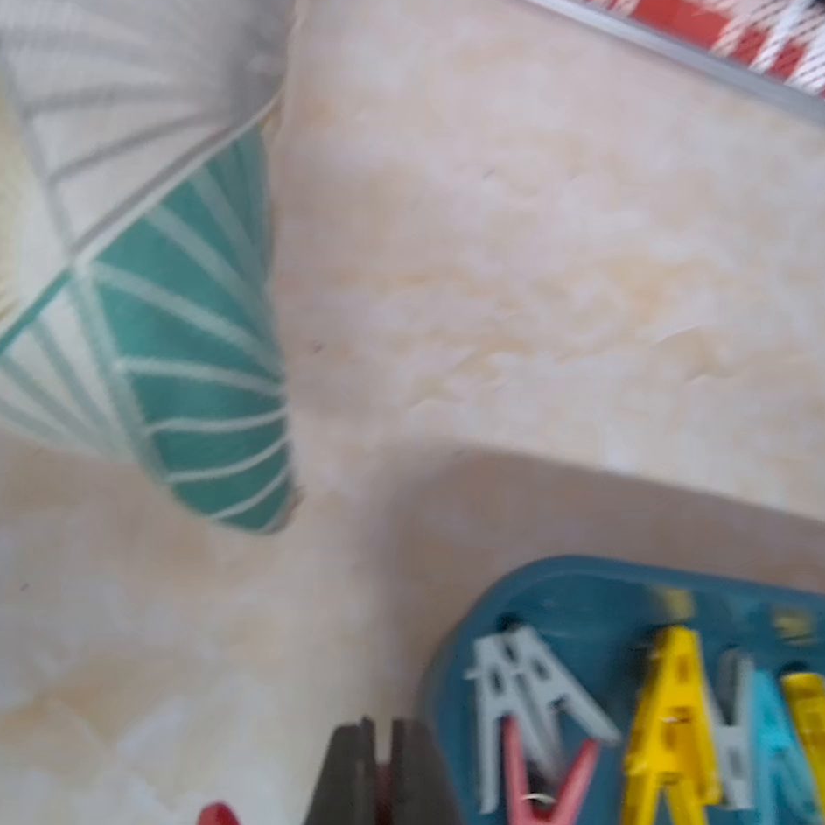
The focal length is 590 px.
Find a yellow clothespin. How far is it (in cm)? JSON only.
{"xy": [669, 746], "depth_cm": 22.4}
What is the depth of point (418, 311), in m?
0.285
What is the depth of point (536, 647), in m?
0.226
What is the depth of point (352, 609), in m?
0.233
